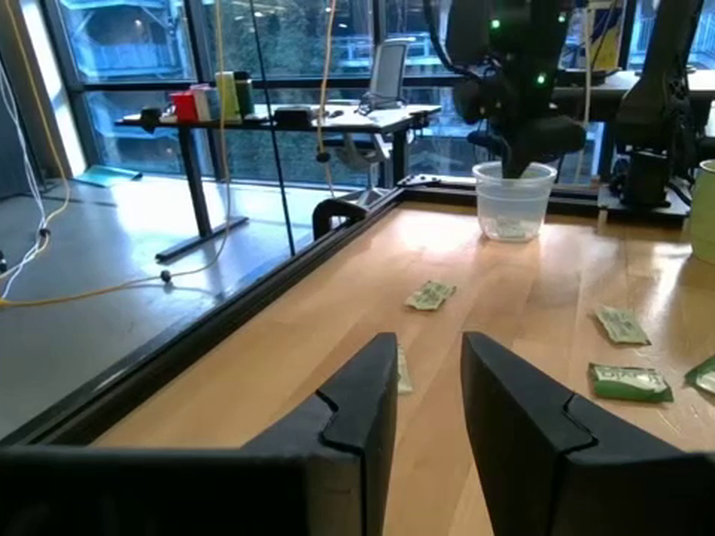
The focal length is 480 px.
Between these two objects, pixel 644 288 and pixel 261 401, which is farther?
pixel 644 288

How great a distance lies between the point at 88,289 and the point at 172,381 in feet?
8.776

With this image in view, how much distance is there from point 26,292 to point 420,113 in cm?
234.3

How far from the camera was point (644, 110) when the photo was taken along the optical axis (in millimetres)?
599

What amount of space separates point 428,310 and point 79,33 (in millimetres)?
4865

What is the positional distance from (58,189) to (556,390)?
5515 mm

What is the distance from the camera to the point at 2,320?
8.089ft

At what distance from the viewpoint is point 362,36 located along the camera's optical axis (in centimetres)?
327.7

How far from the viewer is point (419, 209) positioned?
2.502 feet

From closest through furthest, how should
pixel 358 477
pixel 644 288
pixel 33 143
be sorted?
pixel 358 477 < pixel 644 288 < pixel 33 143

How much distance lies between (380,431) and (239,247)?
318.3 centimetres

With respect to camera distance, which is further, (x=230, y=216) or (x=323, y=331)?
(x=230, y=216)

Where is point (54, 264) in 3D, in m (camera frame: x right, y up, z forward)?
(-1.872, 0.023, 3.082)

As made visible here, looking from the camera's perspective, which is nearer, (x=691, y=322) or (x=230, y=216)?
(x=691, y=322)

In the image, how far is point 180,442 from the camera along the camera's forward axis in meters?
0.327

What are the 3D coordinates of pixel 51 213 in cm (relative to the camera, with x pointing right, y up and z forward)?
(-249.4, 44.4, 407.0)

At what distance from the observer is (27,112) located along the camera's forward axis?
4.307 m

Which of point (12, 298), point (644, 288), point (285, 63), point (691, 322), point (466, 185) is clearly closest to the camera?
point (691, 322)

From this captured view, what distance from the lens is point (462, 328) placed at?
1.430 ft

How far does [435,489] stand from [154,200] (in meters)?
4.368

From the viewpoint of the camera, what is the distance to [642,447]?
0.058m

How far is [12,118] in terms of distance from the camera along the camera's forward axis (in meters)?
4.290

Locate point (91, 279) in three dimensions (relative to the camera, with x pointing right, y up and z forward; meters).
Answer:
(-1.516, -0.064, 2.838)
